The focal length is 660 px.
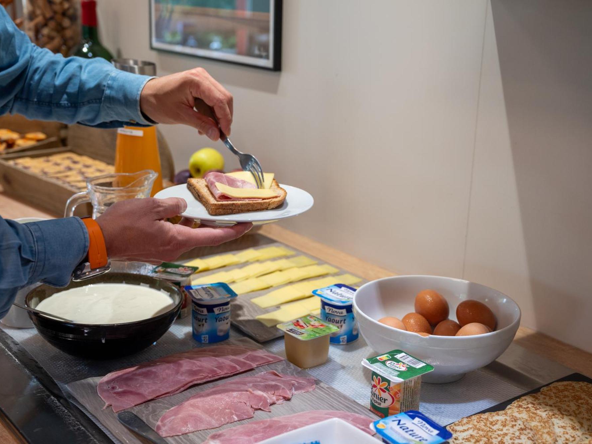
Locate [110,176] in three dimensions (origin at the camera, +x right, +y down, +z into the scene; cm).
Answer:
(-34, -8, 119)

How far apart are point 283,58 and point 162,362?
3.02 ft

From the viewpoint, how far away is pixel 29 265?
2.60 ft

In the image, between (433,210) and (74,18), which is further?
(74,18)

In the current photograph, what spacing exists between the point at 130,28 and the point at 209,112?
120cm

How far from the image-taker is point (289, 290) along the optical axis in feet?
4.26

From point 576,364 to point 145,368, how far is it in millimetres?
706

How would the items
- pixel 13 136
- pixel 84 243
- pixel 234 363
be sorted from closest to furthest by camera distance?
pixel 84 243, pixel 234 363, pixel 13 136

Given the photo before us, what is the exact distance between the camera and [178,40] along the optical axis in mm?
1970

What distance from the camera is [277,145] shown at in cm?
173

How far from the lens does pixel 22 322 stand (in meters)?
1.13

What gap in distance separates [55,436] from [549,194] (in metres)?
0.87

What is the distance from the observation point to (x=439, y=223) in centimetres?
137

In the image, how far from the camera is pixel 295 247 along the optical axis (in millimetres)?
1633

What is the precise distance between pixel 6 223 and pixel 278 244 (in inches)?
32.9

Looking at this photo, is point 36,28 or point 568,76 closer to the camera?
point 568,76

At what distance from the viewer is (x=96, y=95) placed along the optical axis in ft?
3.97

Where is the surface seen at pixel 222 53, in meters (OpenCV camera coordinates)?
(-0.20, -0.46, 1.80)

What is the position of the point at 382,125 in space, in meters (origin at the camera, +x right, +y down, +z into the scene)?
(0.19, -0.21, 1.44)

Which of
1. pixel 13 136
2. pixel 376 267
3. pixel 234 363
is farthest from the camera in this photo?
pixel 13 136

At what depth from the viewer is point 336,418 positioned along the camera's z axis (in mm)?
794

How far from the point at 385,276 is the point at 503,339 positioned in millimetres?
541

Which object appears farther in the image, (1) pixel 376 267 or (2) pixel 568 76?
(1) pixel 376 267
